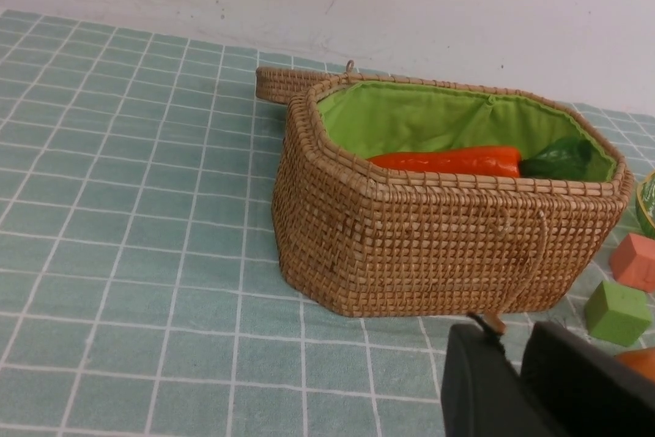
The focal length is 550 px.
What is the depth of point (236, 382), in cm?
36.5
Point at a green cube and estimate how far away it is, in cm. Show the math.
Position in the image: (619, 316)
Edges: (609, 341), (627, 286)
Apparent size = √((627 − 609)² + (341 − 286)²) = 58 px
True size ≈ 4.7 cm
Distance from the camera = focal length × true size ÷ apparent size = 550 × 4.7 ÷ 58 = 44.6 cm
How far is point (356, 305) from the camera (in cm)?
41.5
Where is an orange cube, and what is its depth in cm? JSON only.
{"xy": [640, 260], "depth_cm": 49.2}
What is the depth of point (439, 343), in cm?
42.8
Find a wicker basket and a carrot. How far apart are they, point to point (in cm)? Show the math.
Wicker basket: at (407, 243), depth ≈ 38.2 cm
Carrot: at (480, 160), depth ≈ 45.5 cm
Offset across the image ≈ 10.0 cm
Depth offset = 45.5 − 38.2 = 7.3 cm
Straight-line distance = √(offset across the image² + depth offset²) = √(10.0² + 7.3²) = 12.4 cm
